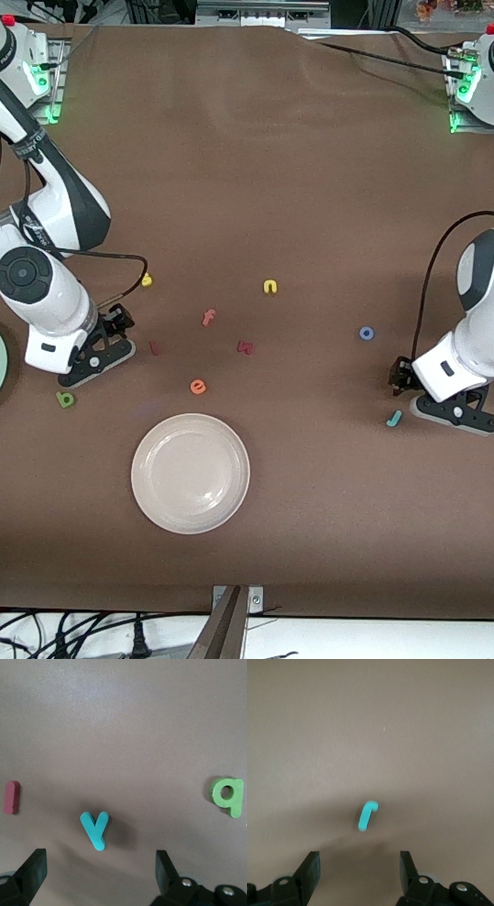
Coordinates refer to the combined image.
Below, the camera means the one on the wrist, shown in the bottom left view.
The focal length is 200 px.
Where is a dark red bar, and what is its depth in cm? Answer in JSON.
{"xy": [12, 797], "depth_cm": 16.6}
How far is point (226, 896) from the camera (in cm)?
9.4
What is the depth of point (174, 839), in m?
0.173
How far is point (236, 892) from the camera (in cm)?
9.5
